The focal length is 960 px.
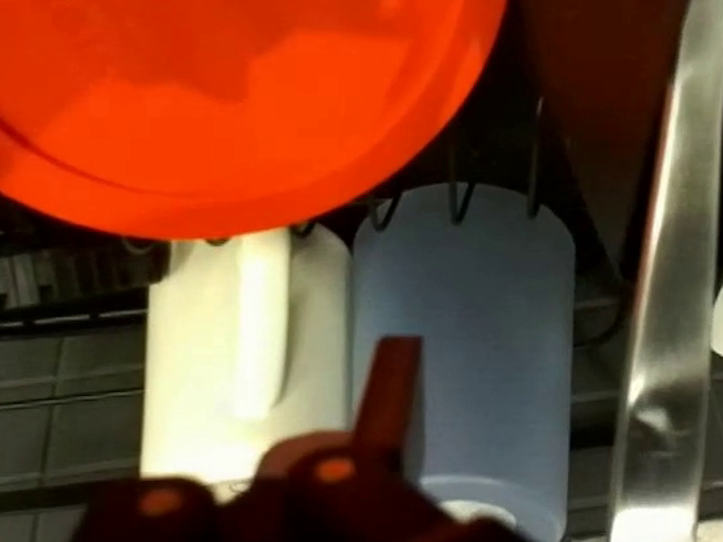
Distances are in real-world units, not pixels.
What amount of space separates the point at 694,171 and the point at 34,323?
32.2cm

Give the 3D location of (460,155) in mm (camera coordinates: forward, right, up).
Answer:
(343, 36, 42)

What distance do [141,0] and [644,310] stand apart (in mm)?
150

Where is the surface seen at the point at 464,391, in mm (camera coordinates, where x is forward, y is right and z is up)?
(304, 33, -39)

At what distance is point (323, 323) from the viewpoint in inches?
13.38

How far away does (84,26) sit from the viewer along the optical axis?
0.809 ft

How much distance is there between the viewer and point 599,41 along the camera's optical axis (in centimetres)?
20.1

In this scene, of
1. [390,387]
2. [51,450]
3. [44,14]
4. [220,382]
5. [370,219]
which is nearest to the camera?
[390,387]

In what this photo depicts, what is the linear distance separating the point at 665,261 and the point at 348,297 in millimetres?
201

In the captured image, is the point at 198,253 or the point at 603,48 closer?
the point at 603,48

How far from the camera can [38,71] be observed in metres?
0.249

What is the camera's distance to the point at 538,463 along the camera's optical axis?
297 mm

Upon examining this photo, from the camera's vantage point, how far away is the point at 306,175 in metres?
0.281

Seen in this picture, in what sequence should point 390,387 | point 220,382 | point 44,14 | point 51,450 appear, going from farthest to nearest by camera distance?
point 51,450, point 220,382, point 44,14, point 390,387

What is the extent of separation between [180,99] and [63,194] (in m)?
0.039

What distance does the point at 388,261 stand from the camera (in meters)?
0.338

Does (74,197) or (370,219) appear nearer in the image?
(74,197)

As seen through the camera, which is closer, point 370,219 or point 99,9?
point 99,9

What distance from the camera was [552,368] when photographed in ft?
1.062

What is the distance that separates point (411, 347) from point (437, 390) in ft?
0.518

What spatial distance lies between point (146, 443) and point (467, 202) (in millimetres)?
135

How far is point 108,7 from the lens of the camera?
24.5cm

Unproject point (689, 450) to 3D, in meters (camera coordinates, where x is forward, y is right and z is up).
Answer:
(0.164, 0.058, -0.032)
